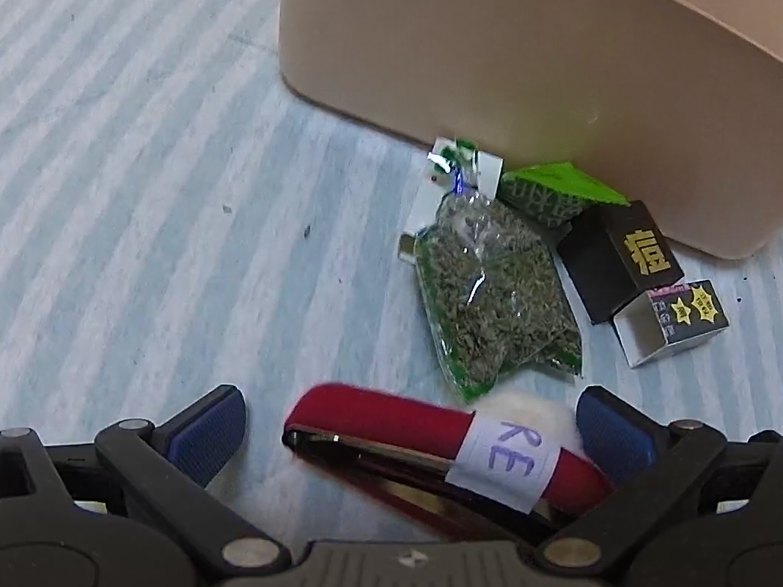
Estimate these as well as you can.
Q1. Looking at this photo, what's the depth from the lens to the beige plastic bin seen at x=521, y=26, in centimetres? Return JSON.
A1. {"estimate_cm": 18.4}

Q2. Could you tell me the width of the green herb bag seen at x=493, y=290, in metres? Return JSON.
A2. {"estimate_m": 0.049}

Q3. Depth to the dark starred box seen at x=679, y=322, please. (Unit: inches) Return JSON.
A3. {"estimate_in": 7.9}

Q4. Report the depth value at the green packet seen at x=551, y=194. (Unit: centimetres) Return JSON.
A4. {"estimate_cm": 20.9}

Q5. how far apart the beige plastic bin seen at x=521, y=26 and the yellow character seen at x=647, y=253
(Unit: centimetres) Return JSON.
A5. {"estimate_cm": 10.1}

